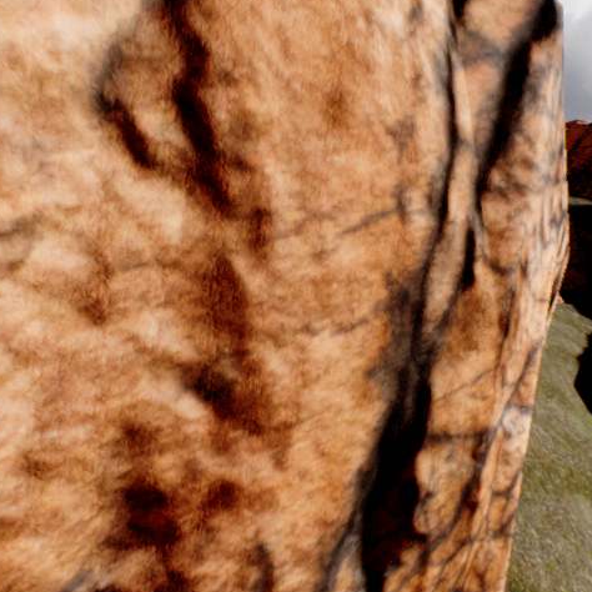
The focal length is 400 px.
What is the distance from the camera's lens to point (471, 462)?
481 cm

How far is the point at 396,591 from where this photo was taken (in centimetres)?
469

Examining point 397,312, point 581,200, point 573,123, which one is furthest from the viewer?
point 573,123

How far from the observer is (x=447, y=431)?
176 inches

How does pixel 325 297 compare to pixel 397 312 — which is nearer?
pixel 325 297

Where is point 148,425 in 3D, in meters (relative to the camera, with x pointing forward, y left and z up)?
(2.89, 1.00, -0.88)

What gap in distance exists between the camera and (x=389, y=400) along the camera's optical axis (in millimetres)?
3920

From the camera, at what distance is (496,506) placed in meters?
5.54

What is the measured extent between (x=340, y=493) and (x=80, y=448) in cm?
236

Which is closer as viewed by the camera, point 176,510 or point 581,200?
point 176,510

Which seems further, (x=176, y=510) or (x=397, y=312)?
(x=397, y=312)

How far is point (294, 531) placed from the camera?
3.75m

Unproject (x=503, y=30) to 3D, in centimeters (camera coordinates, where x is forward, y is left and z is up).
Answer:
(381, -214, 273)

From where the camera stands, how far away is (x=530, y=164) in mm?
4234

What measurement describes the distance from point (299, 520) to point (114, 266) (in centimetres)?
277

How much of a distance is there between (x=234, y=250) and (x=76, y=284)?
97cm

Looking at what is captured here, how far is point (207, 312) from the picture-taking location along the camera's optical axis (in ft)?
9.41

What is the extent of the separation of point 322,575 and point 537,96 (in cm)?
545

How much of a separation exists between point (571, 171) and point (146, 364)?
51054 millimetres

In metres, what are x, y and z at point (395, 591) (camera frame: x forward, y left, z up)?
(4.68, -1.14, -3.33)

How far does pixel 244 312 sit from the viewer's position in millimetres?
2990

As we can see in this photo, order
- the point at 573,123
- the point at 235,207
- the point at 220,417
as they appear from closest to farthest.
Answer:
the point at 235,207 < the point at 220,417 < the point at 573,123

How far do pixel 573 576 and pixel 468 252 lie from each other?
20.1ft
